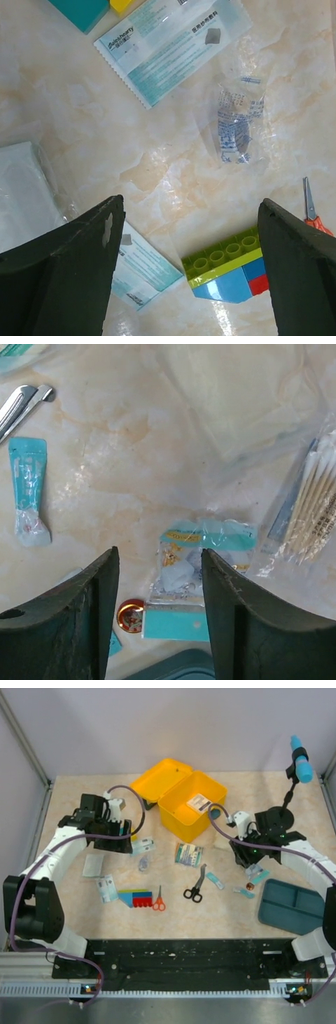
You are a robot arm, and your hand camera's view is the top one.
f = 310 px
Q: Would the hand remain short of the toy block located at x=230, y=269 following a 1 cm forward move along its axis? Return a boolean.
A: true
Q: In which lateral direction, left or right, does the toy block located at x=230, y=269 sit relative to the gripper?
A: right
